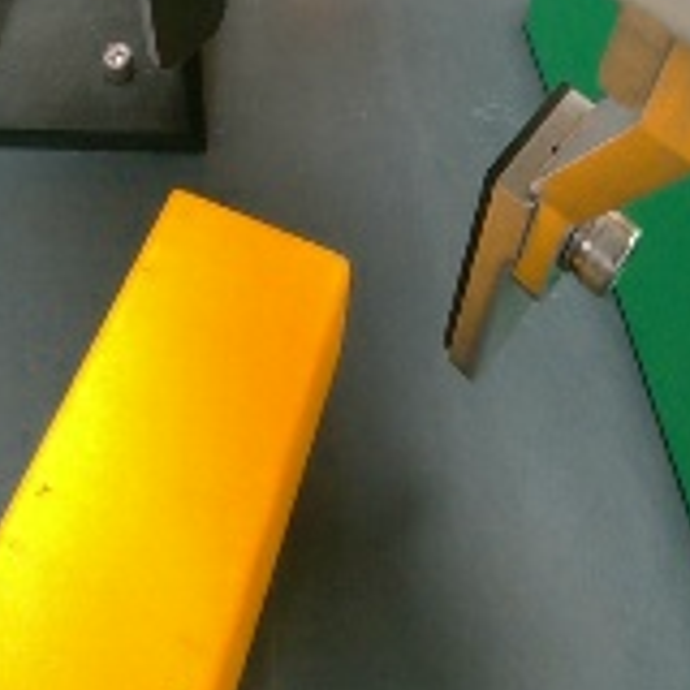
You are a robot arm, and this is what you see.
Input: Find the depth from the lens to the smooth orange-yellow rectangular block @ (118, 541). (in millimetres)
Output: 127 millimetres.
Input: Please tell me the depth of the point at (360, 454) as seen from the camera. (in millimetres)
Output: 177 millimetres.
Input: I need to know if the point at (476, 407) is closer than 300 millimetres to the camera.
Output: Yes.
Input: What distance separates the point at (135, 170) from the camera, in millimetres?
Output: 214 millimetres.
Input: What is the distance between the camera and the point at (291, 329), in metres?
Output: 0.153 metres.
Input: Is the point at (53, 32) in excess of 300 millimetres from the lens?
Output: No.
